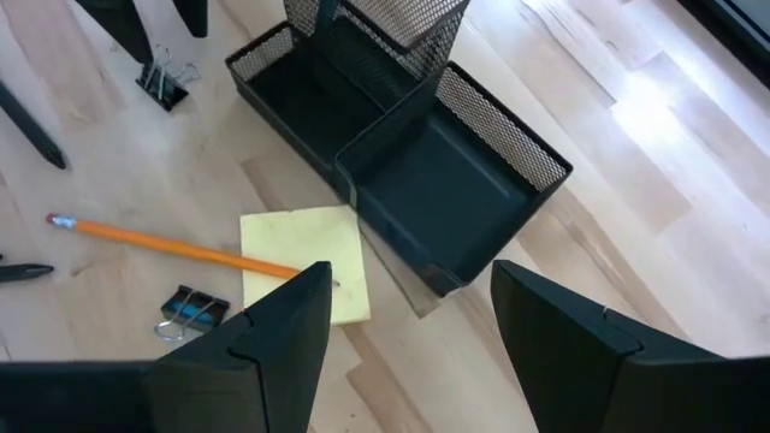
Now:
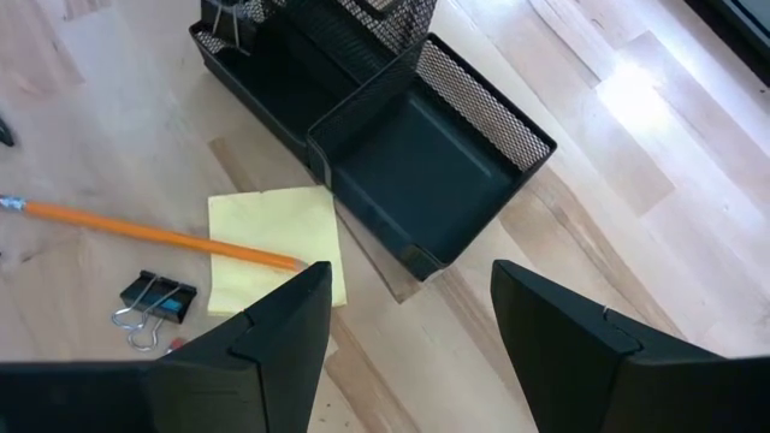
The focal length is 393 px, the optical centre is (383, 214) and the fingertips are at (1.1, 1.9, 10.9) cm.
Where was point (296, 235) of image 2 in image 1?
[322, 252]
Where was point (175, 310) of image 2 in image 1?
[210, 323]
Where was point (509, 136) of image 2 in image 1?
[526, 158]
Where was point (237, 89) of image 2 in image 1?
[267, 114]
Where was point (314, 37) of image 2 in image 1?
[339, 65]
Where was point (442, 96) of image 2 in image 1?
[460, 119]
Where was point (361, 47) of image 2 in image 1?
[384, 75]
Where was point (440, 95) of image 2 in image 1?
[459, 118]
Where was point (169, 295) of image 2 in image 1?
[204, 309]
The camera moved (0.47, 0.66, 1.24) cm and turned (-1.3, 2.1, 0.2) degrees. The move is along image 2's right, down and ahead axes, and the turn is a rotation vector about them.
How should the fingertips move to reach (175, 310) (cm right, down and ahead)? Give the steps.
Match in image 1: (210, 323)
Lens distortion: small
Without the rotation = (210, 323) rotated by (1.3, -2.1, -0.2) degrees = (194, 316)
Parallax in x = 194 − 175 = 19 px
Pixels from centre = 194 − 383 = -189 px
Depth = (focal length × move right − pixels from centre × move ahead) / parallax = (393 × 0.47 − (-189) × 1.24) / 19 = (184.71 − (-234.36)) / 19 = 419.07 / 19 = 22.1 cm
Right of the camera = (x − centre x) × depth / focal length = (175 − 383) × 22.1 / 393 = -11.7 cm
Down from the camera = (y − centre y) × depth / focal length = (310 − 214) × 22.1 / 393 = 5.4 cm
Offset = (right, down, depth) − fingertips = (-11.7, 5.4, 22.1) − (1.1, 1.9, 10.9) = (-12.8, 3.5, 11.2) cm
Between the fingers? no
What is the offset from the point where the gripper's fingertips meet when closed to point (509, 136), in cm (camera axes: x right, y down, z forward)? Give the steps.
Match in image 1: (526, 158)
Lens distortion: small
Without the rotation = (526, 158) rotated by (1.3, -2.1, -0.2) degrees = (510, 149)
Parallax in y = 149 − 136 = 13 px
Pixels from centre = 149 − 214 = -65 px
Depth = (focal length × move down − pixels from centre × move ahead) / parallax = (393 × 0.66 − (-65) × 1.24) / 13 = (259.38 − (-80.6)) / 13 = 339.98 / 13 = 26.2 cm
Right of the camera = (x − centre x) × depth / focal length = (509 − 383) × 26.2 / 393 = 8.4 cm
Down from the camera = (y − centre y) × depth / focal length = (136 − 214) × 26.2 / 393 = -5.2 cm
Offset = (right, down, depth) − fingertips = (8.4, -5.2, 26.2) − (1.1, 1.9, 10.9) = (7.3, -7.1, 15.3) cm
Between the fingers? no
